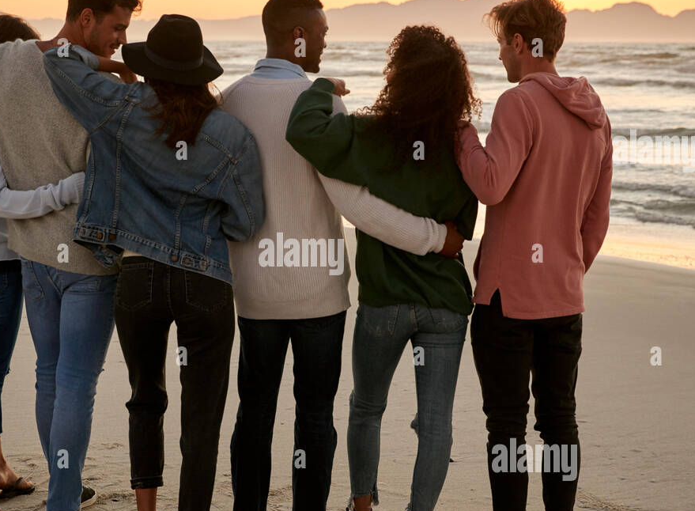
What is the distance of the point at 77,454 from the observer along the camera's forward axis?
3092 mm

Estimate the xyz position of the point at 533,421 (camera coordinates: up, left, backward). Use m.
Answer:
(-0.84, -0.94, -4.68)

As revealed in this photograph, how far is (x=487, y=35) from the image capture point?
53.1m

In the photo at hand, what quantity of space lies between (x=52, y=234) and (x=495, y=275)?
4.78ft

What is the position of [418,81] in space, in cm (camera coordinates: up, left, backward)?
(54, -22, -288)

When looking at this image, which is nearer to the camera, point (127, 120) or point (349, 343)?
point (127, 120)

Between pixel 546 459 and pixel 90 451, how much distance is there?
2.14 m

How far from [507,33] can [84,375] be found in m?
1.79

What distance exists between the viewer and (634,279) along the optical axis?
26.3 ft

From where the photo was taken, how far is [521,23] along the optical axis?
2.99 metres

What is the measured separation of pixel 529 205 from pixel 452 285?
1.15 feet

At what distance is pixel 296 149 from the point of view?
2.84 m

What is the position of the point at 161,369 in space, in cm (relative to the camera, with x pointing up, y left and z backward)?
(-37, 60, -295)

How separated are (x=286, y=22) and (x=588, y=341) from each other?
3.98 m

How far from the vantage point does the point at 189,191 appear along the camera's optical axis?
9.36 ft

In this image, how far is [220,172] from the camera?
285cm

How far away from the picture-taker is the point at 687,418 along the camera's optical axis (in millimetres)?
4855

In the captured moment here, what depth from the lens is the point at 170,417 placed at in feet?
15.1

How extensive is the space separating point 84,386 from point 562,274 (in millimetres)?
1624

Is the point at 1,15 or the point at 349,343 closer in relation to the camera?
the point at 1,15

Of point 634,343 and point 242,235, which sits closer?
point 242,235
